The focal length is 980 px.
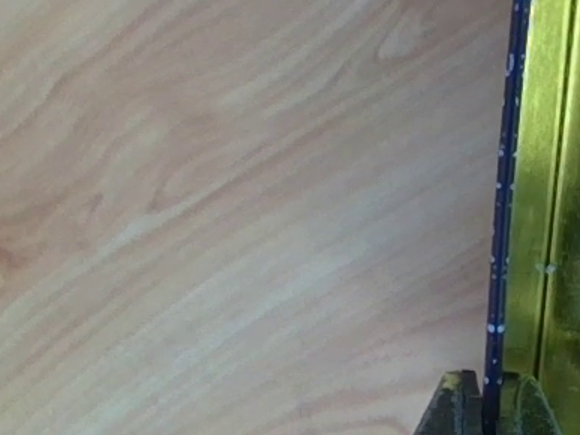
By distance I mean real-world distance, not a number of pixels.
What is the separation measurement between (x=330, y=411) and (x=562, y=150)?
74mm

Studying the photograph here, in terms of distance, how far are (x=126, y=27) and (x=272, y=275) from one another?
5.2 centimetres

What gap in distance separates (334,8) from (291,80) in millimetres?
15

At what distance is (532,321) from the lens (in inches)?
6.33

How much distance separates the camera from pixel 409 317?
18.1cm

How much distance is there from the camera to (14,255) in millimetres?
211

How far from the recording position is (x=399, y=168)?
0.174 meters

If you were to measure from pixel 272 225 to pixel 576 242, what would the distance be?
0.059 metres

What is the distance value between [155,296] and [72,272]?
0.018 m

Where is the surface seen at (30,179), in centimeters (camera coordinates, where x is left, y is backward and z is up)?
(4.9, -20.4, 0.7)

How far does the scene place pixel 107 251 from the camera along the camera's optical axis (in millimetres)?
202

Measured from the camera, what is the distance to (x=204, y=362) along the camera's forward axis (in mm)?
202

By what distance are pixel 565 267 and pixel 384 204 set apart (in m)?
0.036

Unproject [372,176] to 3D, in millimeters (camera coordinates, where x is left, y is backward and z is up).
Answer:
(-15, -176, 7)

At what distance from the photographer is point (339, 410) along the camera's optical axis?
193 mm

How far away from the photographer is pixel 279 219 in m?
0.186

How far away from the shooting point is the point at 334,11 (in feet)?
0.560

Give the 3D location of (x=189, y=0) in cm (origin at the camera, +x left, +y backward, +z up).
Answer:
(1.6, -18.1, 3.8)
